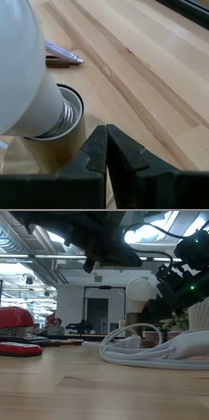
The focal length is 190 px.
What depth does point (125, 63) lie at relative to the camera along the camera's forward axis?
25.4cm

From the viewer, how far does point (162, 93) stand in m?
0.221

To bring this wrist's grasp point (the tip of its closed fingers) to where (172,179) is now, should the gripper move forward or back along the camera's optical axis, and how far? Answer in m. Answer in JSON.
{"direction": "back", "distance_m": 0.070}

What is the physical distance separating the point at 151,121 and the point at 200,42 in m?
0.174

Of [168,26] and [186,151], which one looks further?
[168,26]

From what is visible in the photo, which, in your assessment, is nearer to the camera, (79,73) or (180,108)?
(180,108)

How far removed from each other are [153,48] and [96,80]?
107 mm

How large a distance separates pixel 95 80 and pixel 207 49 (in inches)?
6.71

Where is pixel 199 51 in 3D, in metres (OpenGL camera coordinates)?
(0.132, 0.074, -0.275)

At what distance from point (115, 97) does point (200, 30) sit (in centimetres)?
20.6

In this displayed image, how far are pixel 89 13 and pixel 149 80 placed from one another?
196 millimetres

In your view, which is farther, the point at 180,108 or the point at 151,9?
the point at 151,9

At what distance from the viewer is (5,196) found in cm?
3.4

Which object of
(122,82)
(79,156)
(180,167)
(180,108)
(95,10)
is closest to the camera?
(79,156)

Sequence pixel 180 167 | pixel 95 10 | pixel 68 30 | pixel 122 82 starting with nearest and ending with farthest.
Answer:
pixel 180 167 → pixel 122 82 → pixel 68 30 → pixel 95 10

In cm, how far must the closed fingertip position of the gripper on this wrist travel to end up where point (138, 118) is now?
9.3

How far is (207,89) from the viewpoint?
226 millimetres

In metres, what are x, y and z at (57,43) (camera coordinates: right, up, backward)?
(-0.072, 0.093, -0.282)

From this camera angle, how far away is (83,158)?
0.067 meters

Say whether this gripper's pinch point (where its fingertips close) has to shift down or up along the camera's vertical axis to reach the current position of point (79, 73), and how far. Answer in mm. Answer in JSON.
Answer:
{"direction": "up", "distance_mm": 58}

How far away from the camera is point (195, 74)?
0.243 meters

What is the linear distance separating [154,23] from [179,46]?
7.1 centimetres

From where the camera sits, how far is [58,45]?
0.277 m

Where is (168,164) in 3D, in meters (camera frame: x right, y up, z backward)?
(0.021, -0.020, -0.066)

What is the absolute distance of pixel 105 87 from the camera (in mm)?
223

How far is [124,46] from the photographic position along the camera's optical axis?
27.9 centimetres

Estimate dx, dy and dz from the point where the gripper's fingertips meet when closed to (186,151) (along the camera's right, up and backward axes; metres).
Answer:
(0.071, -0.023, -0.065)
